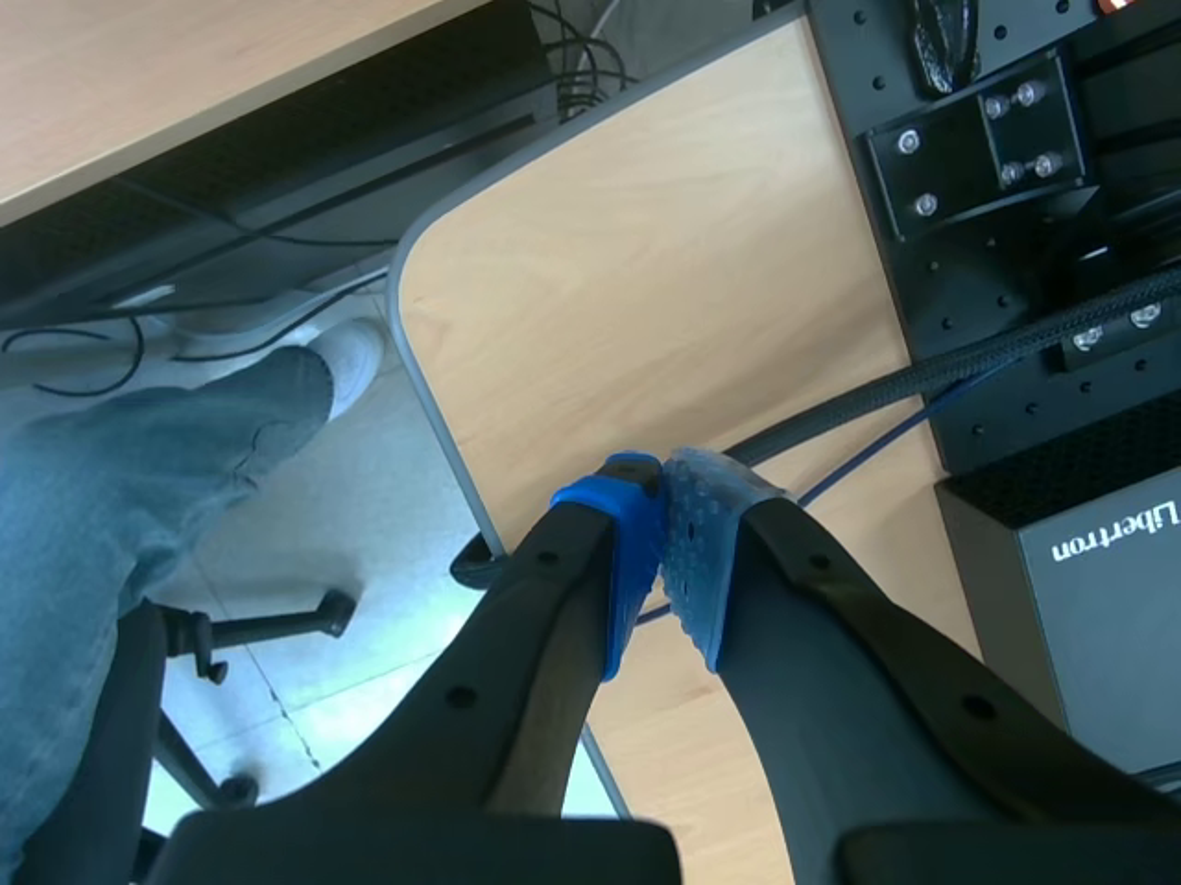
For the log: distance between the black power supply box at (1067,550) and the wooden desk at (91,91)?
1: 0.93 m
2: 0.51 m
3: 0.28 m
2
